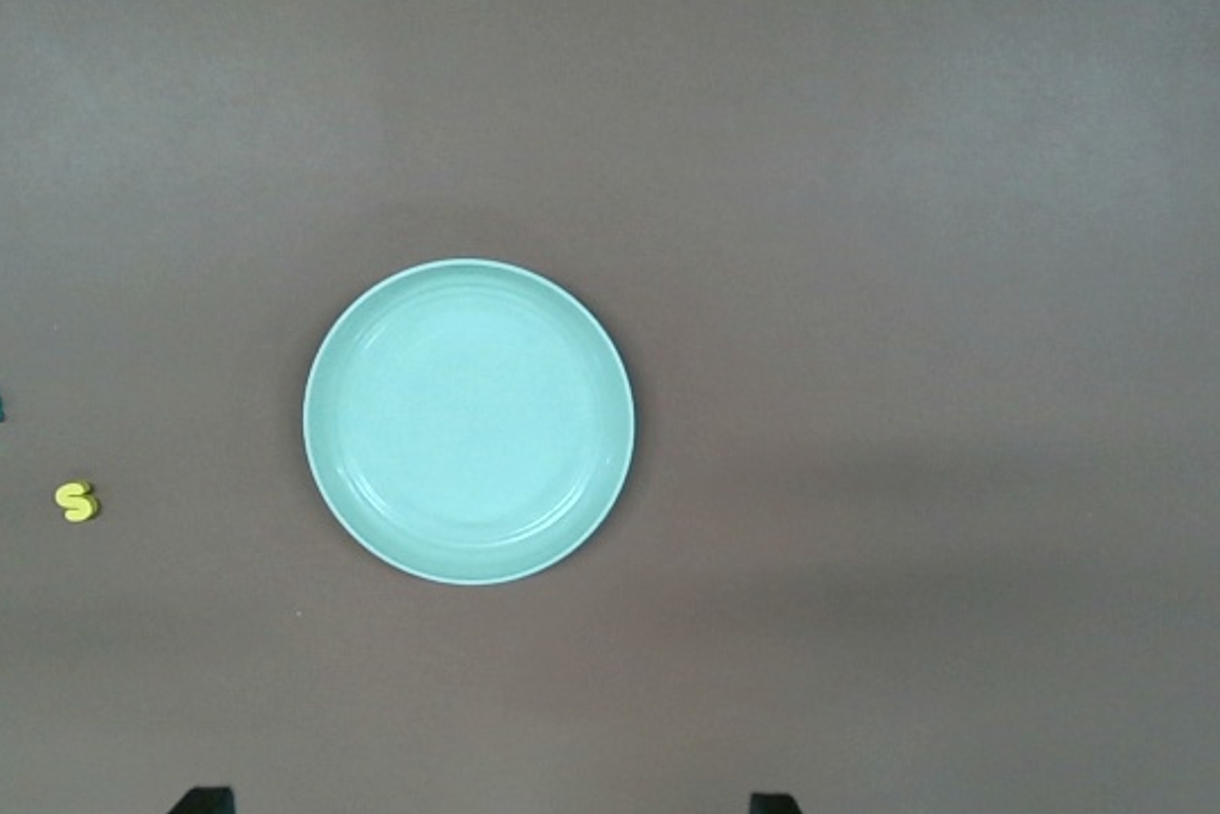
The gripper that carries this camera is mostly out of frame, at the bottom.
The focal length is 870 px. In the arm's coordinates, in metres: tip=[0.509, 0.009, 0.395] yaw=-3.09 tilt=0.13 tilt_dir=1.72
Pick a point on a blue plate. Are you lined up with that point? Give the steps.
Blue plate: pixel (470, 396)
Going straight down, the gripper lands at: (526, 440)
Gap right in the image ~ -0.035 m
Gap up in the image ~ 0.028 m
Image right, in the arm's axes = (cos(yaw), sin(yaw)) = (cos(-3.09), sin(-3.09)) = (-0.999, -0.052)
Image up, in the arm's axes = (-sin(yaw), cos(yaw)) = (0.052, -0.999)
Move = gap right * image right + gap up * image up = -0.035 * (-0.999, -0.052) + 0.028 * (0.052, -0.999) = (0.036, -0.026) m
Target = tip + move = (0.509, 0.009) + (0.036, -0.026) = (0.545, -0.017) m
Distance to move = sqrt(0.036**2 + (-0.026)**2) = 0.044 m
Lined up (within 0.02 m)? 0.044 >= 0.02, so no
